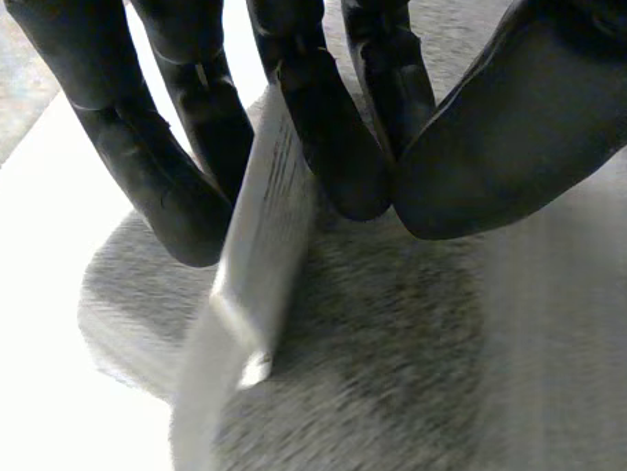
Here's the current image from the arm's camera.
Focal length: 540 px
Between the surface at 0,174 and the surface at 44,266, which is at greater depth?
surface at 0,174
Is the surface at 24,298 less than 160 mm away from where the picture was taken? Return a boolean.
False
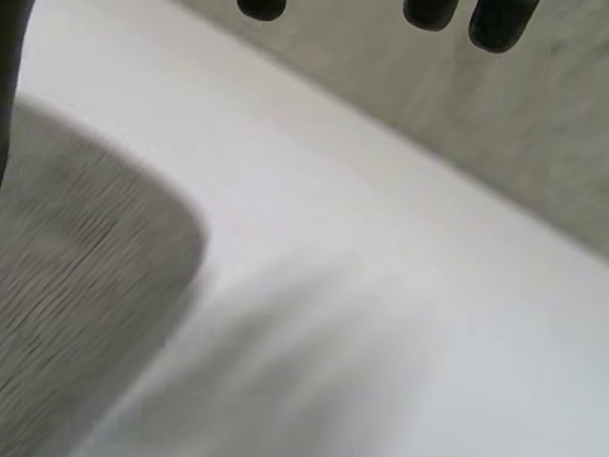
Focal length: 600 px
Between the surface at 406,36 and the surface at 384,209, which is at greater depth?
surface at 406,36
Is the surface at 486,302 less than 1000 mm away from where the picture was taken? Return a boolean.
True
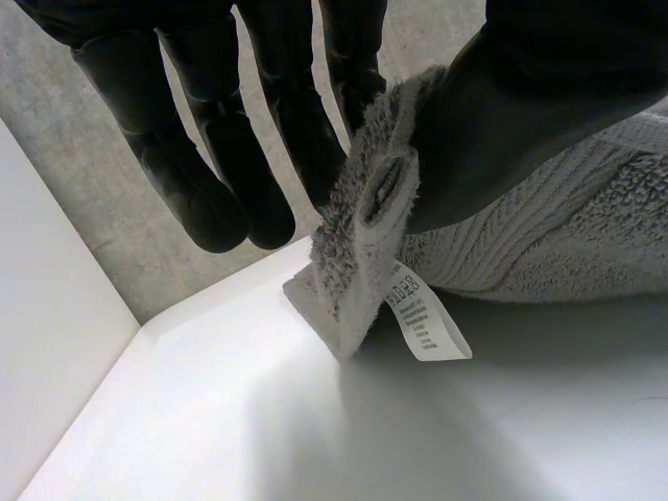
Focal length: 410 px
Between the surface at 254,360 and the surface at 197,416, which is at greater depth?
surface at 254,360
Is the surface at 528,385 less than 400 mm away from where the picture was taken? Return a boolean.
True
